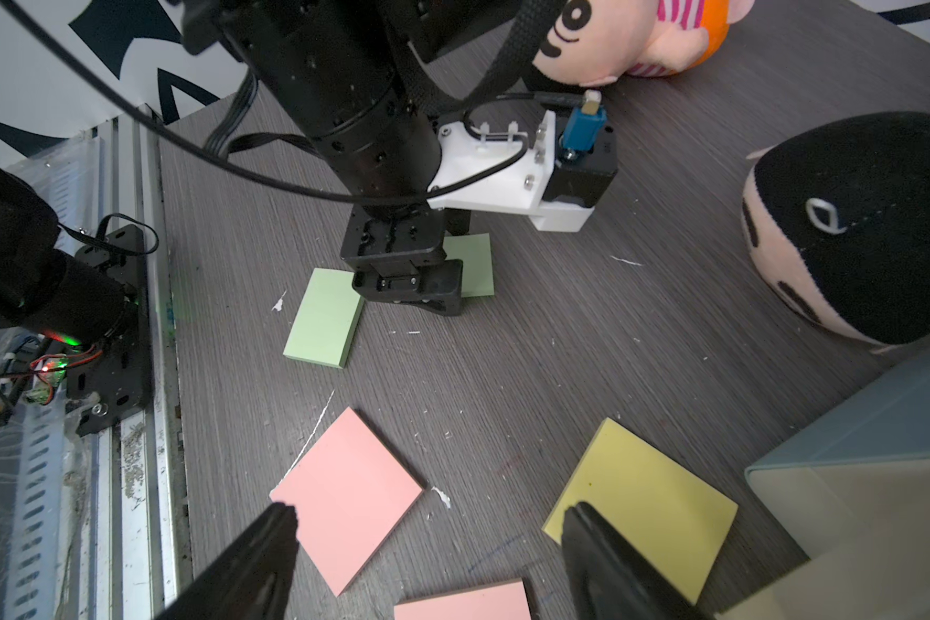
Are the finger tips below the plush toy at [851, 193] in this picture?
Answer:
yes
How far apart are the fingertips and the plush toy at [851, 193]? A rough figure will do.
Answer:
10 in
